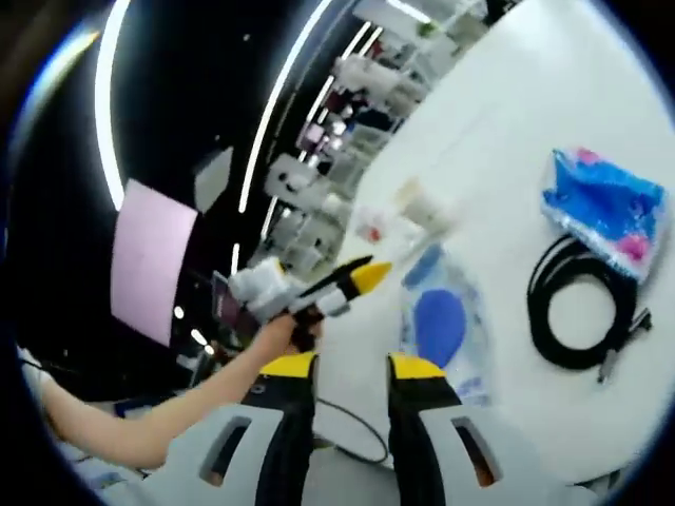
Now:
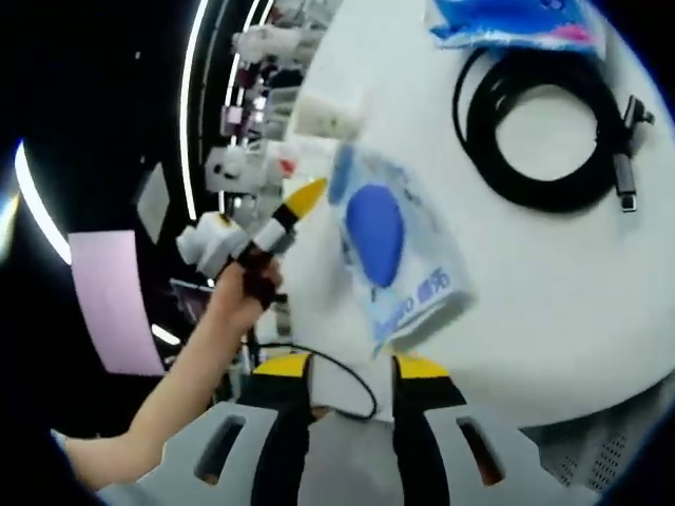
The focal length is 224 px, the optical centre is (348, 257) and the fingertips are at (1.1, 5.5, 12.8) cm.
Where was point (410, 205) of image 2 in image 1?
[473, 322]
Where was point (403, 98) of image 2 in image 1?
[495, 226]
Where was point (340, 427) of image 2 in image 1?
[349, 466]
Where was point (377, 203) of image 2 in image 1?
[447, 309]
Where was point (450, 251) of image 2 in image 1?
[490, 367]
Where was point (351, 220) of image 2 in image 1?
[419, 312]
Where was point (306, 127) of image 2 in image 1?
[409, 212]
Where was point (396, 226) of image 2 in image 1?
[458, 333]
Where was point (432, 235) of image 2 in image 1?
[483, 351]
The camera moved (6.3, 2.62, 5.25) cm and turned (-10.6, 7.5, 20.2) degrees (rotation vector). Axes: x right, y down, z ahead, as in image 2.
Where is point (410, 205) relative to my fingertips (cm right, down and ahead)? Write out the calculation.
Match in image 1: (473, 322)
Lens distortion: too large to triangulate
Depth: about 15.9 cm
Right of the camera: about 4.6 cm
Down from the camera: about -3.9 cm
Offset = (right, down, depth) - fingertips = (4.6, -3.9, 15.9) - (1.1, 5.5, 12.8) = (3.5, -9.4, 3.1) cm
Between the fingers? no
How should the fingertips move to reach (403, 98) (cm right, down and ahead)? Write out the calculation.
Match in image 1: (495, 226)
Lens distortion: too large to triangulate
Depth: about 18.2 cm
Right of the camera: about 5.6 cm
Down from the camera: about -16.3 cm
Offset = (right, down, depth) - fingertips = (5.6, -16.3, 18.2) - (1.1, 5.5, 12.8) = (4.5, -21.8, 5.4) cm
Between the fingers? no
